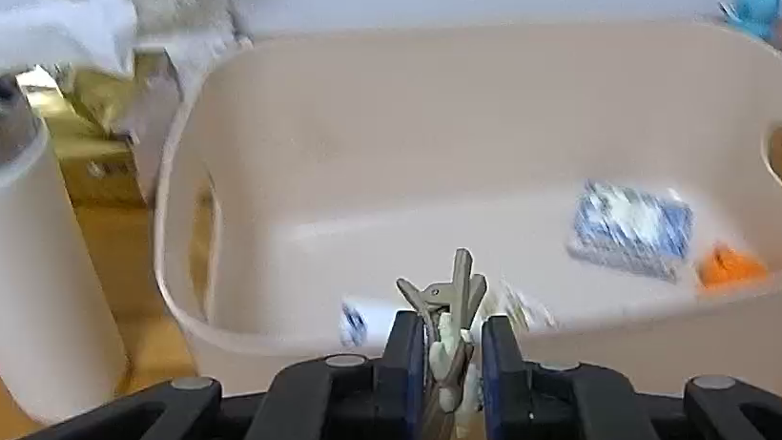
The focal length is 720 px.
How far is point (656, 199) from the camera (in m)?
0.39
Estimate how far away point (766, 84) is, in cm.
35.8
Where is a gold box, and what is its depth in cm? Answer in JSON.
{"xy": [92, 120], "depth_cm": 39.9}
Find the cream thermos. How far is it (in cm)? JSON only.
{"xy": [10, 254], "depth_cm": 22.6}
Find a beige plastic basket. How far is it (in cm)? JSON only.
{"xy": [654, 340], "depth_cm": 20.6}
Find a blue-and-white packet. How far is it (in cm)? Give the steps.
Pixel: (630, 230)
Endpoints: (573, 216), (692, 242)
Size in pixels = sqrt((692 - 573)^2 + (242 - 216)^2) = 122 px
Real size: about 6.7 cm
Depth = focal length * real size / size in pixels = 720 * 6.7 / 122 = 39.5 cm
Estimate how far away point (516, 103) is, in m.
0.39
